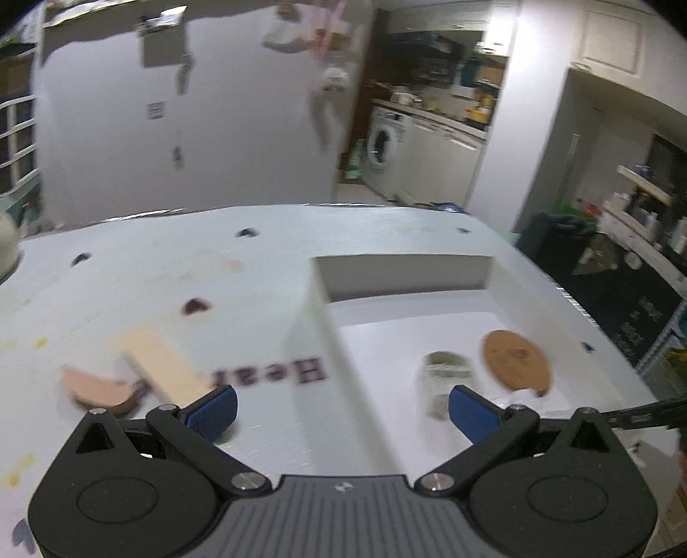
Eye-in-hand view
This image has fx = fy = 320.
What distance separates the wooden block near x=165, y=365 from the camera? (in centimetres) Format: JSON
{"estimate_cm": 23.6}
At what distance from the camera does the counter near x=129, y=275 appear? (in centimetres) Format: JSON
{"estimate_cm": 33.2}
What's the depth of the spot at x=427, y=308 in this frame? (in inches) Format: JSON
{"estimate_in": 14.9}
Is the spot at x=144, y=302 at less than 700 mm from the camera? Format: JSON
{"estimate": true}
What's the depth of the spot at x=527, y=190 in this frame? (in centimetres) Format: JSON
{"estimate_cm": 143.9}
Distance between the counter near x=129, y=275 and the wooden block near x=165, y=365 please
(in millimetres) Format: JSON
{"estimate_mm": 177}
